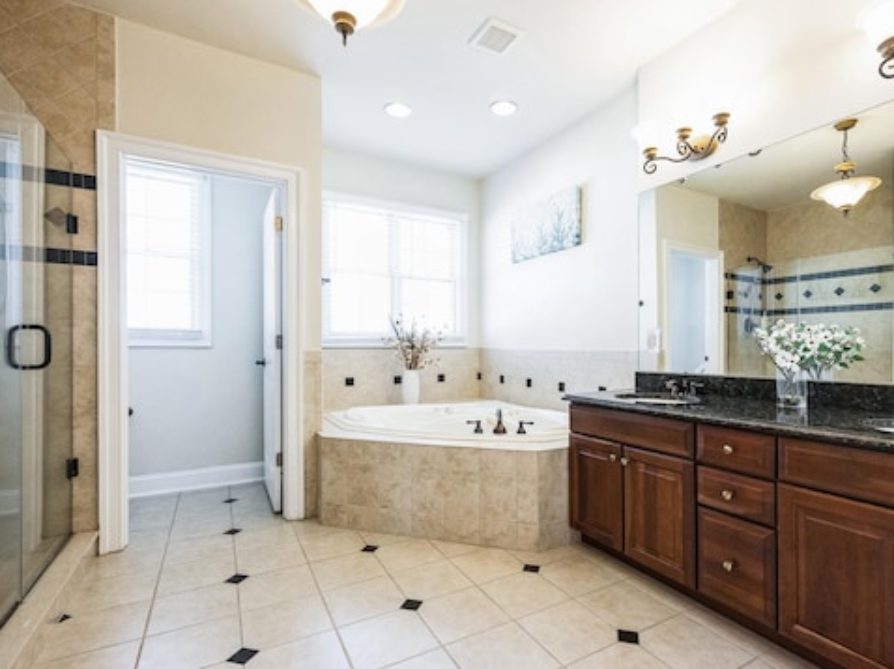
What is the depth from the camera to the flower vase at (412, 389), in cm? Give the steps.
Edge pixels: (410, 369), (410, 404)
True span across the line of sight ≈ 29.8 cm
Span in the image = 404 - 369 = 35 px
Focal length ≈ 460 px
Depth = focal length * true span / span in the image = 460 * 29.8 / 35 = 391.7 cm
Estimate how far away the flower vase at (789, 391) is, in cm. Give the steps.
Edge pixels: (791, 370), (791, 408)
True span across the line of sight ≈ 15.5 cm
Span in the image = 408 - 370 = 38 px
Depth = focal length * true span / span in the image = 460 * 15.5 / 38 = 187.6 cm
